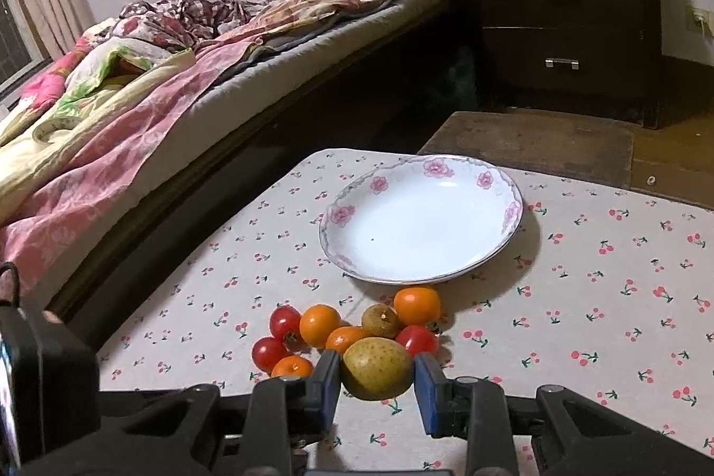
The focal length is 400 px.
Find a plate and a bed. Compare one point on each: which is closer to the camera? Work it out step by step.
Plate: pixel (341, 219), depth ~ 38.4 cm
Bed: pixel (161, 87), depth ~ 43.3 cm
Comparison: 38.4 < 43.3
Closer: plate
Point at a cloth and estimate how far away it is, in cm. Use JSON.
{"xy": [637, 298], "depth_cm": 25.3}
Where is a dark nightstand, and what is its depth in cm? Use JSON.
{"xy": [558, 28], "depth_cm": 79.6}
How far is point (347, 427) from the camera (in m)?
0.254
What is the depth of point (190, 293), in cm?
39.6
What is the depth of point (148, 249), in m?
0.414
